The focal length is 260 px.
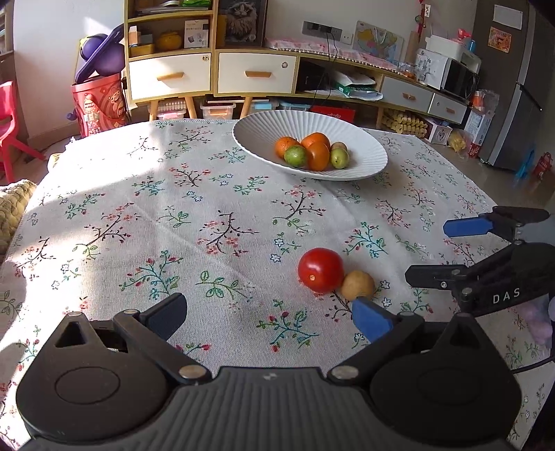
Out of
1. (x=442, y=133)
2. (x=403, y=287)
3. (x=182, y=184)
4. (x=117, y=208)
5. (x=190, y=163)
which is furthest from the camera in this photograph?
(x=442, y=133)

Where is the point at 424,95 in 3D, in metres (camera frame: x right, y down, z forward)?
(1.006, -0.927, 1.273)

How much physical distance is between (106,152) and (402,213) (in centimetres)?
41.7

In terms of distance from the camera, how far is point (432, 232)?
0.275 meters

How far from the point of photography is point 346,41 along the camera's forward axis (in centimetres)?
117.9

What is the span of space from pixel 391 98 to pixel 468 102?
0.869 meters

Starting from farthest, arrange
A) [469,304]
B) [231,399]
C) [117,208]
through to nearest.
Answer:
[117,208] > [469,304] > [231,399]

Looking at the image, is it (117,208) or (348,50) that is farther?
(348,50)

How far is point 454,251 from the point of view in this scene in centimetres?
25.6

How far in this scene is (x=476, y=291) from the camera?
117 mm

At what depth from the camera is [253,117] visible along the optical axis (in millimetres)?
357

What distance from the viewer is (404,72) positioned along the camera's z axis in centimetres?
120.3

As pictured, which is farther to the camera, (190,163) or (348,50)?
(348,50)

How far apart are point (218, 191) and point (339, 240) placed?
13.9 cm

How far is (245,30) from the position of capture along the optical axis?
0.999 m

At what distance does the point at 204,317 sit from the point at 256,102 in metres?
1.213

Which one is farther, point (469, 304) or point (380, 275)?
point (380, 275)

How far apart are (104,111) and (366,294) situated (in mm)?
1227

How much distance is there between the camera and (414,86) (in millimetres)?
1218

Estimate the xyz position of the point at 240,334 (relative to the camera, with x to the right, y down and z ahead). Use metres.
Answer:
(-0.020, 0.066, 0.169)

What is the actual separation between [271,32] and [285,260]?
139.2 centimetres

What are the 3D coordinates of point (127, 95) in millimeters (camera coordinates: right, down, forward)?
(-628, -626, 883)

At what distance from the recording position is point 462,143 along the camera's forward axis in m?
1.470
